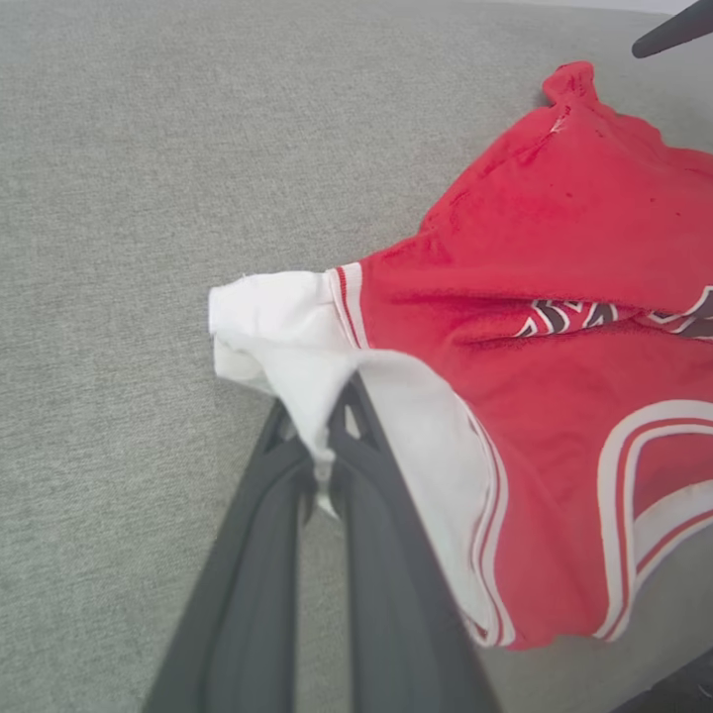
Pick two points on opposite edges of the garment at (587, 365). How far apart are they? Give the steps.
Actual span ≈ 22.2 cm
Edges: (455, 180), (703, 528)
Span in pixels = √((703 - 455)² + (528 - 180)²) = 427 px
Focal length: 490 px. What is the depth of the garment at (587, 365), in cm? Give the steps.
Depth = focal length · actual span / span in pixels = 490 · 22.2 / 427 = 25.5 cm
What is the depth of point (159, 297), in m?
0.224
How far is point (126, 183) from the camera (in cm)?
25.0
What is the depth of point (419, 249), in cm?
25.2
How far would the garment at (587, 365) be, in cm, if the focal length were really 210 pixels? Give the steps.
Depth = focal length · actual span / span in pixels = 210 · 22.2 / 427 = 10.9 cm
